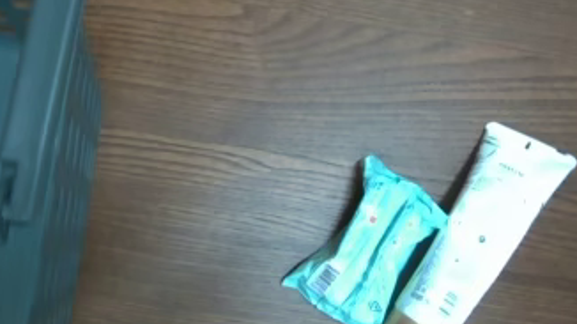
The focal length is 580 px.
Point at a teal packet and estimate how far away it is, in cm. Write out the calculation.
Position in the image: (344, 278)
Edge pixels: (326, 313), (414, 184)
Size in the image = √((414 - 326)² + (313 - 184)²) = 156 px
True size ≈ 12.2 cm
Depth = focal length × true size / size in the image = 580 × 12.2 / 156 = 45.4 cm
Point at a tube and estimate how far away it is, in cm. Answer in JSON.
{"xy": [521, 170], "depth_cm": 46.1}
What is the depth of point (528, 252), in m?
0.488
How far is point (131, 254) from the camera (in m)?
0.456
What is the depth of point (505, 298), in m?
0.481
